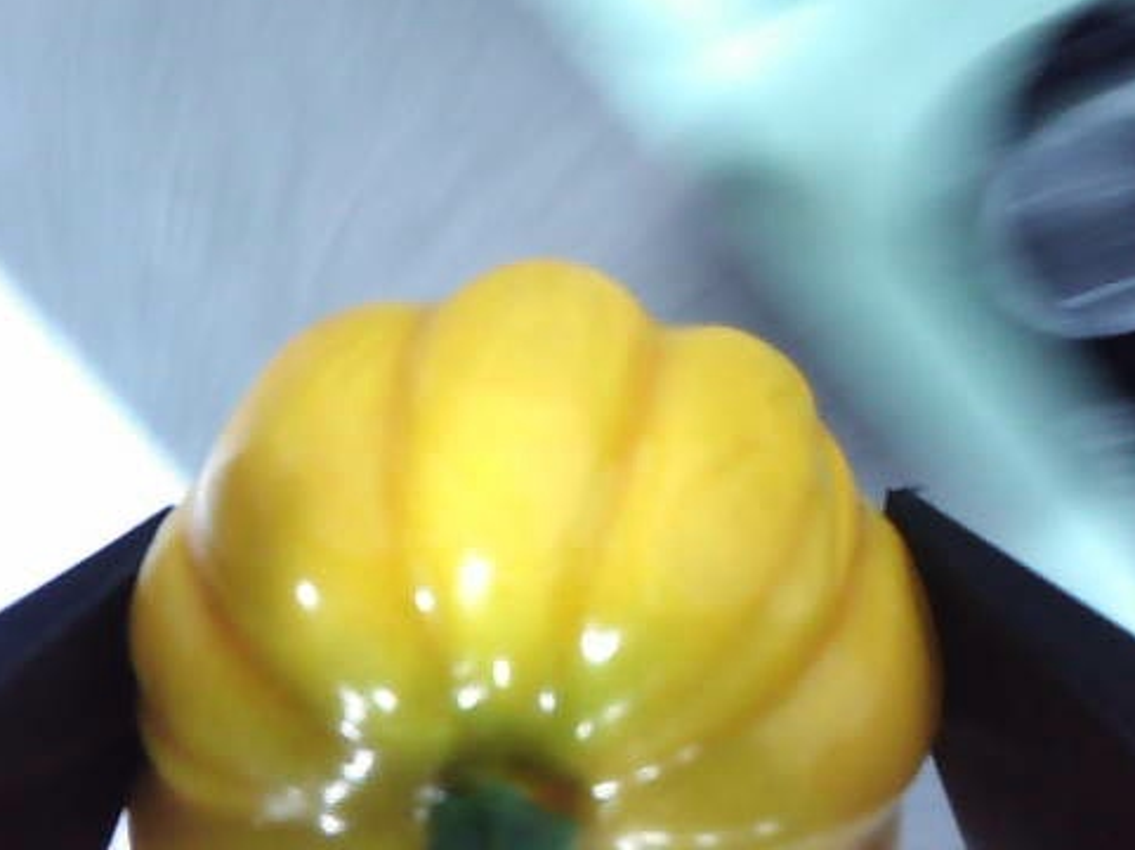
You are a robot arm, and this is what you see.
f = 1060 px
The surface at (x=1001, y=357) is 54 millimeters above the floor.
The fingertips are 105 millimeters off the floor.
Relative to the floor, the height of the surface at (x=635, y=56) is 53 millimeters.
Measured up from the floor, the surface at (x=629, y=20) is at 52 millimeters.
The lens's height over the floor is 214 millimeters.
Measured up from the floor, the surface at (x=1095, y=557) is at 52 millimeters.
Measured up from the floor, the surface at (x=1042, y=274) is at 58 millimeters.
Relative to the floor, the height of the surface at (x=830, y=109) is 55 millimeters.
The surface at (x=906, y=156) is 56 millimeters above the floor.
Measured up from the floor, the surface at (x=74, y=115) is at 0 millimeters.
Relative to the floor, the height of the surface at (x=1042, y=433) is 53 millimeters.
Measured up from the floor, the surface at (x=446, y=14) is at 0 millimeters.
